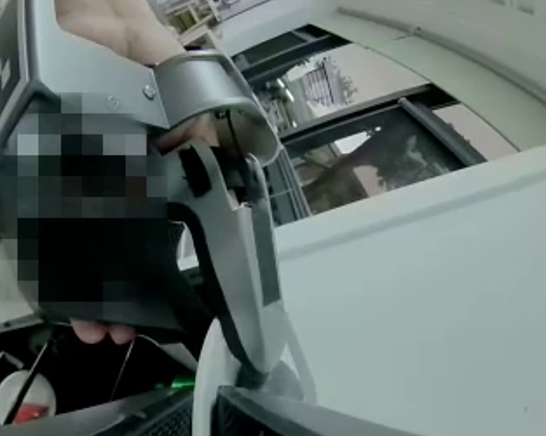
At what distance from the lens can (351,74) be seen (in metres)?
2.065

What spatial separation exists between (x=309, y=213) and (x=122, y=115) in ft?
3.475

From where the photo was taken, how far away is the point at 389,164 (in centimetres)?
128.8

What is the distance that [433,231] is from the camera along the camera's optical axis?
63.3 cm

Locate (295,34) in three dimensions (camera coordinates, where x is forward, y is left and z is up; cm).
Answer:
(323.0, -38.2, 236.8)

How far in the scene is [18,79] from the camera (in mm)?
59

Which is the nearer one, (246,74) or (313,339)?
(313,339)

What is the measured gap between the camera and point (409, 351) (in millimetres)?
466

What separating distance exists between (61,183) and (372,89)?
205.8 centimetres

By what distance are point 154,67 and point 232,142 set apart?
54 millimetres

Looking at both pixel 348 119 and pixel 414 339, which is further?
pixel 348 119

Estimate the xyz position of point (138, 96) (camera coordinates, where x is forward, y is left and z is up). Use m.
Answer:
(0.097, 0.052, 0.052)

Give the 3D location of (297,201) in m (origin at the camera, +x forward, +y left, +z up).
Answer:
(1.208, -0.109, 0.074)

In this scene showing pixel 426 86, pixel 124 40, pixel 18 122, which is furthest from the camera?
pixel 426 86

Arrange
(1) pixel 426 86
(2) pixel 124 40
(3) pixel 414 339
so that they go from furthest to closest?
(1) pixel 426 86 → (3) pixel 414 339 → (2) pixel 124 40

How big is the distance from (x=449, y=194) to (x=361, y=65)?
73.47 inches

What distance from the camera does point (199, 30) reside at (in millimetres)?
3882

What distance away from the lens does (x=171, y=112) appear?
0.350 ft

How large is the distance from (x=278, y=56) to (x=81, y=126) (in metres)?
3.167

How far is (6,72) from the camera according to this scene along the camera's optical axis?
6.4 cm

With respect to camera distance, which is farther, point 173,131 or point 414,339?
point 414,339

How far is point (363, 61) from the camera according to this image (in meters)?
2.119

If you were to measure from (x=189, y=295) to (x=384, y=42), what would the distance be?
8.791ft
